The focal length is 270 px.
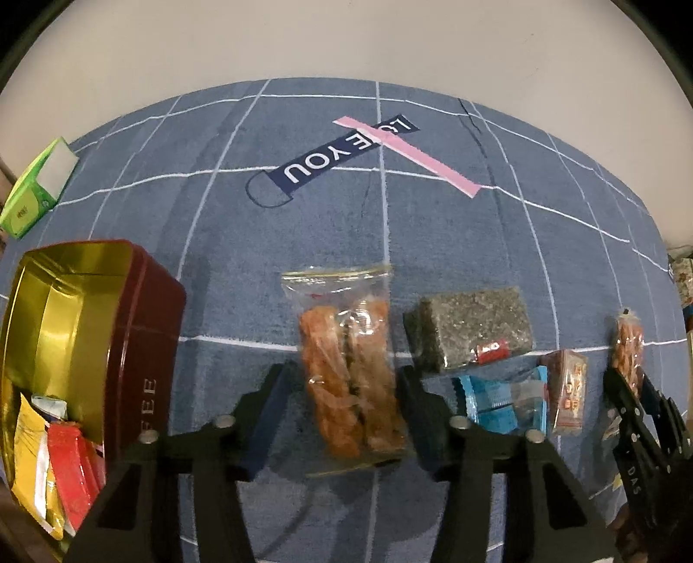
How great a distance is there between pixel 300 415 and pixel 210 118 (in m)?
0.28

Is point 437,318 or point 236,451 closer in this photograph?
point 236,451

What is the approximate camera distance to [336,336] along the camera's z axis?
11.6cm

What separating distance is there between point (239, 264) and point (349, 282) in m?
0.06

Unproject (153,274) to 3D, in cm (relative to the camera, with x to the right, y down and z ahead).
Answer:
(-8.9, -1.1, 10.3)

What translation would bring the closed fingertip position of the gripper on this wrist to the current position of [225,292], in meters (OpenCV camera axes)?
(-0.064, -0.038, 0.008)

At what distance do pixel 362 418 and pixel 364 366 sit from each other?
0.02 metres

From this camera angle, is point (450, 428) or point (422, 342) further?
point (422, 342)

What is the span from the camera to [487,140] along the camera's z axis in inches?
7.91

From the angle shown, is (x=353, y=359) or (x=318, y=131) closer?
(x=353, y=359)

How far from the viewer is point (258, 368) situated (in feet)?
0.41

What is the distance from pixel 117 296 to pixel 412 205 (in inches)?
8.17

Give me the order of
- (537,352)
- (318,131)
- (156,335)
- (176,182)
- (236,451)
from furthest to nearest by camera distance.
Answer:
1. (318,131)
2. (176,182)
3. (537,352)
4. (156,335)
5. (236,451)

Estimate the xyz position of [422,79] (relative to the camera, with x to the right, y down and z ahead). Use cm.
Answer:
(9.4, -25.6, 22.1)

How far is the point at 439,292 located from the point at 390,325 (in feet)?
0.12

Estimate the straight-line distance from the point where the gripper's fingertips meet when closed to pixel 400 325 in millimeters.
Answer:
38

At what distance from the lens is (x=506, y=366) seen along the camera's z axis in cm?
12.8

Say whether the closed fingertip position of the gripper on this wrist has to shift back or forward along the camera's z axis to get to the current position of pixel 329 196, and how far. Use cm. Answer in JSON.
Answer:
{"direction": "forward", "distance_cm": 3.3}

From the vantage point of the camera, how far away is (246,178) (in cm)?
16.8

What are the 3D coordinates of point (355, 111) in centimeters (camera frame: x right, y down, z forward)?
(1.3, -17.4, 20.2)

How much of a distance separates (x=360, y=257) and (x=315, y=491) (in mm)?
127

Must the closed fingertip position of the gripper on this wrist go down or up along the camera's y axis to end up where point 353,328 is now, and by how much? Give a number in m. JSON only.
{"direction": "up", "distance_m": 0.022}

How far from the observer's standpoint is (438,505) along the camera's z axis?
0.333ft

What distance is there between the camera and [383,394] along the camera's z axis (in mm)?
109

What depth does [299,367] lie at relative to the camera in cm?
12.7

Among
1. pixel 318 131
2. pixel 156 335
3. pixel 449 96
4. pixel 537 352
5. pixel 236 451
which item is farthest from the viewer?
pixel 449 96

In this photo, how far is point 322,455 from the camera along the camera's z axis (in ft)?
0.37
